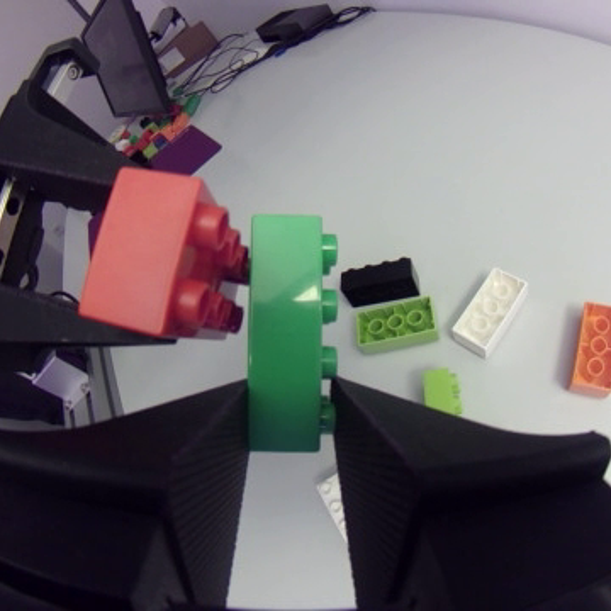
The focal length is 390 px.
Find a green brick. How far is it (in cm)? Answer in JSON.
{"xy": [287, 331], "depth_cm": 11.8}
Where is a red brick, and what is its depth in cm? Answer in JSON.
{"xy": [156, 255], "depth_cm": 6.8}
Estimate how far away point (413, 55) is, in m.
0.558
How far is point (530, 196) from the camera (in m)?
0.313
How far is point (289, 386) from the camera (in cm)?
11.4
